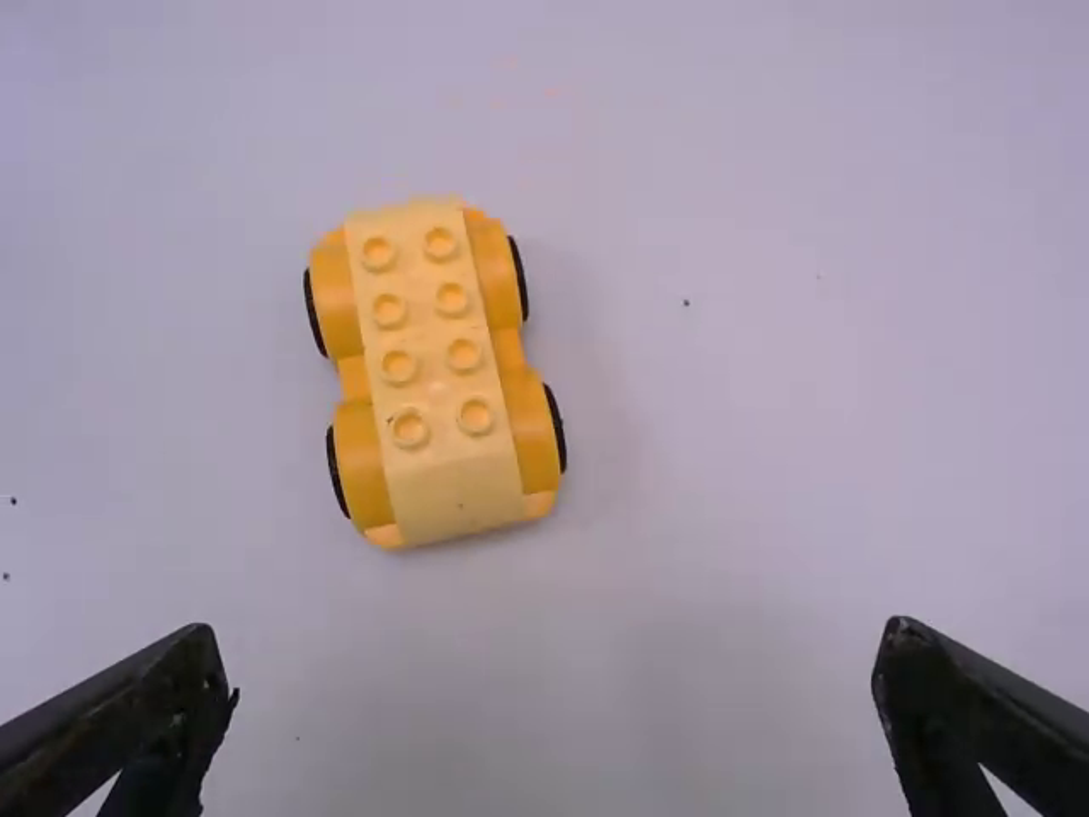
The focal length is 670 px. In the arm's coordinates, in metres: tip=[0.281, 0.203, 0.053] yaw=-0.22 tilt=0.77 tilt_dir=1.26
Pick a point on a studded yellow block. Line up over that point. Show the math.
Studded yellow block: pixel (444, 441)
Where the gripper would land: (524, 649)
Offset right in the picture ≈ -0.021 m
Offset up in the picture ≈ 0.047 m
Picture right, in the arm's axes = (cos(yaw), sin(yaw)) = (cos(-0.22), sin(-0.22)) = (0.976, -0.218)
Picture up, in the arm's axes = (-sin(yaw), cos(yaw)) = (0.218, 0.976)
Move = offset right × picture right + offset up × picture up = -0.021 × (0.976, -0.218) + 0.047 × (0.218, 0.976) = (-0.010, 0.050) m
Goal = tip + move = (0.281, 0.203) + (-0.010, 0.050) = (0.271, 0.253) m
Distance to move = √((-0.010)² + 0.050²) = 0.051 m
Lined up before moving (within 0.02 m)? 0.051 ≥ 0.02, so no
